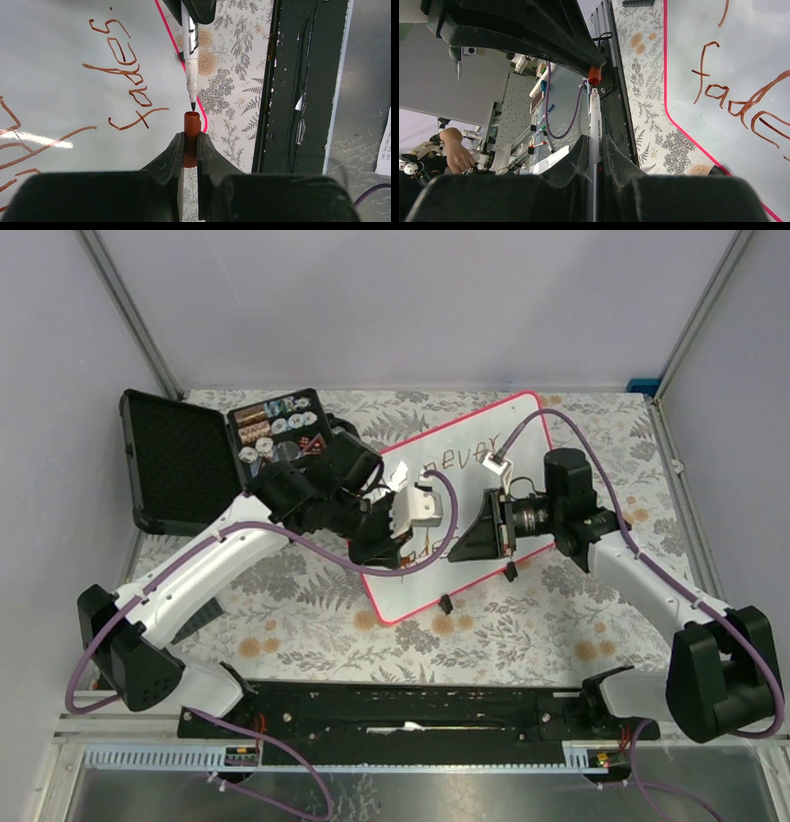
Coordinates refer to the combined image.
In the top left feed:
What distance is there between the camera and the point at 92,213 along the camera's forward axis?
0.030 metres

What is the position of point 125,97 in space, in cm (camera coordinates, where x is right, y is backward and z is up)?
(-8.4, -23.7, 1.9)

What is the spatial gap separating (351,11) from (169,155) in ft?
1.415

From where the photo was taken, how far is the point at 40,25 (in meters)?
0.187

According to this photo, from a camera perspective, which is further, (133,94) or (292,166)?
(292,166)

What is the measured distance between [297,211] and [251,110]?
0.343m

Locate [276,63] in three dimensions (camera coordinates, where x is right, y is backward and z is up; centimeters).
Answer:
(14.2, -35.2, 8.9)

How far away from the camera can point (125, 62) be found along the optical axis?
0.245 metres

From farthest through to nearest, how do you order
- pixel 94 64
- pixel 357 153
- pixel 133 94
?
pixel 357 153
pixel 133 94
pixel 94 64

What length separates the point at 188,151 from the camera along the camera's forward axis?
0.104m

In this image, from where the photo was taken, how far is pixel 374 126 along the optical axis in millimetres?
376

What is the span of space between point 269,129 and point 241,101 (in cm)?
7.7

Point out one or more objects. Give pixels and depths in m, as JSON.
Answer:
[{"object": "brown cap", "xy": [192, 121], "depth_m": 0.135}, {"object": "written whiteboard", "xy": [55, 55], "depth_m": 0.191}, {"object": "marker", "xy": [190, 51], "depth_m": 0.125}]

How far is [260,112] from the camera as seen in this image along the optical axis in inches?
14.29

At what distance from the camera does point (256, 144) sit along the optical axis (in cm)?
37.0

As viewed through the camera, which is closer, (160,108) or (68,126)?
(68,126)

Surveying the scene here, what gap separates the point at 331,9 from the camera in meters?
0.343

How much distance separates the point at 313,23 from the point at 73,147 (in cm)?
40.7
